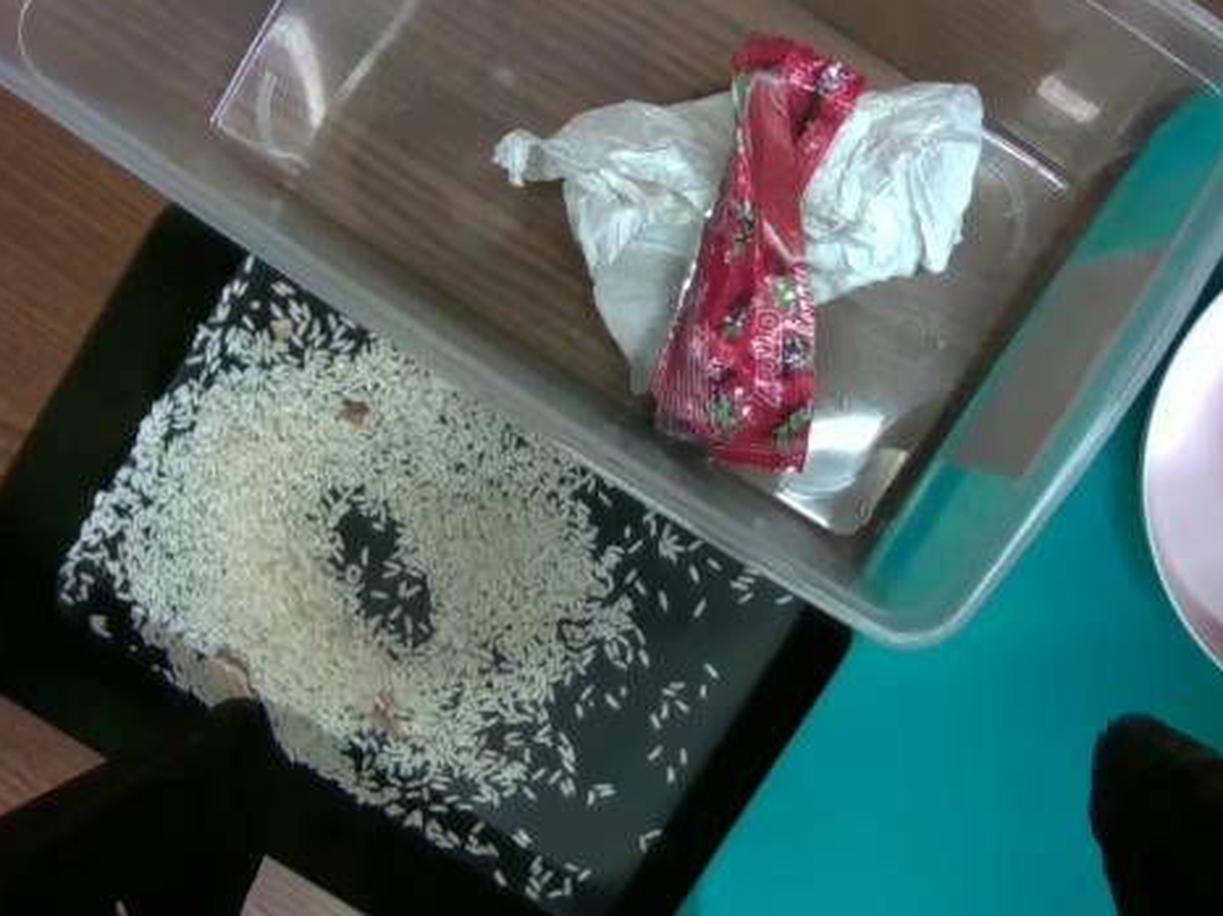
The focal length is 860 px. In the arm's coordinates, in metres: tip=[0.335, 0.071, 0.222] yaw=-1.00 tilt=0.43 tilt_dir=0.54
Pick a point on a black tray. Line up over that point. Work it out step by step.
Black tray: pixel (14, 641)
Going straight down, the gripper lands at: (679, 522)
Offset right in the image ≈ -0.241 m
Offset up in the image ≈ -0.045 m
Image right, in the arm's axes = (cos(yaw), sin(yaw)) = (cos(-1.00), sin(-1.00)) = (0.540, -0.841)
Image up, in the arm's axes = (-sin(yaw), cos(yaw)) = (0.841, 0.540)
Move = offset right · image right + offset up · image up = -0.241 · (0.540, -0.841) + (-0.045) · (0.841, 0.540) = (-0.168, 0.178) m
Target = tip + move = (0.335, 0.071) + (-0.168, 0.178) = (0.167, 0.249) m
Length of the move = √((-0.168)² + 0.178²) = 0.245 m
Lined up to begin with (within 0.02 m)? 0.245 ≥ 0.02, so no
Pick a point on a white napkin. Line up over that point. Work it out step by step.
White napkin: pixel (639, 156)
Going straight down, the gripper lands at: (679, 522)
Offset right in the image ≈ -0.014 m
Offset up in the image ≈ 0.118 m
Image right, in the arm's axes = (cos(yaw), sin(yaw)) = (cos(-1.00), sin(-1.00)) = (0.540, -0.841)
Image up, in the arm's axes = (-sin(yaw), cos(yaw)) = (0.841, 0.540)
Move = offset right · image right + offset up · image up = -0.014 · (0.540, -0.841) + 0.118 · (0.841, 0.540) = (0.092, 0.075) m
Target = tip + move = (0.335, 0.071) + (0.092, 0.075) = (0.427, 0.146) m
Length of the move = √(0.092² + 0.075²) = 0.119 m
Lined up to begin with (within 0.02 m)? 0.119 ≥ 0.02, so no
